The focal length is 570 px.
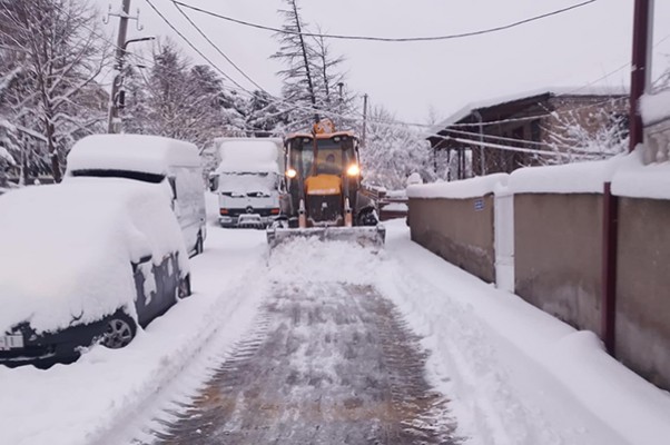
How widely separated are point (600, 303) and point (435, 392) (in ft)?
5.71

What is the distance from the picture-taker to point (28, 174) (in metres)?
31.0

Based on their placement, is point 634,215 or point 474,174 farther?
point 474,174

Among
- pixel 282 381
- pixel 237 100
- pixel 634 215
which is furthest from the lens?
pixel 237 100

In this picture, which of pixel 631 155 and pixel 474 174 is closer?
pixel 631 155

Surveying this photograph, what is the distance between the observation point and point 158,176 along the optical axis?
11898 millimetres

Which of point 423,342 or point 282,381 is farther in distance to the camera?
point 423,342

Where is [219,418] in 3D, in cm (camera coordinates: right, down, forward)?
(-93, 159, 459)

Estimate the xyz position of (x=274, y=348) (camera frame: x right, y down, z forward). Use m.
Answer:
(-0.70, 1.47, 6.59)

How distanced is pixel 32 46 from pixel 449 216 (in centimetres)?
1802

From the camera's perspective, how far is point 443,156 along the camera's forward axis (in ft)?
172

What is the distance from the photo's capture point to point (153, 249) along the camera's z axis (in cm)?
689

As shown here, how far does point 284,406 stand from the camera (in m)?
4.80

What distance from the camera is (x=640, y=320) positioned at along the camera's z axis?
14.7ft

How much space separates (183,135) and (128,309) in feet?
106

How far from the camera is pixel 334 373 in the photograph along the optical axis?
5668 mm

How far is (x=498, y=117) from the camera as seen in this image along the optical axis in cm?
2333

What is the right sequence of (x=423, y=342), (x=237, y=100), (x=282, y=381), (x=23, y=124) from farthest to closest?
(x=237, y=100), (x=23, y=124), (x=423, y=342), (x=282, y=381)

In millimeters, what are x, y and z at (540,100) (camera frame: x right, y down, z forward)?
(6770, -4018, 18719)

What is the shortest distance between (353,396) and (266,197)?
703 inches

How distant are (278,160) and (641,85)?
19167 millimetres

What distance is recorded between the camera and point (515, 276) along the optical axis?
7.95 m

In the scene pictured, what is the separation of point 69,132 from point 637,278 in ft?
82.2
